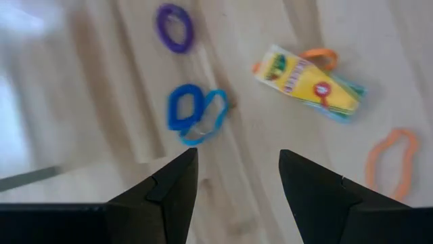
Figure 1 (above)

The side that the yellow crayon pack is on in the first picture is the right.
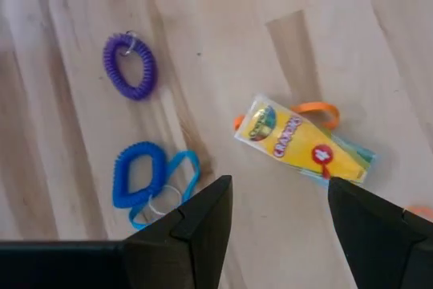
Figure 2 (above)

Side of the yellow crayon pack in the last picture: right.
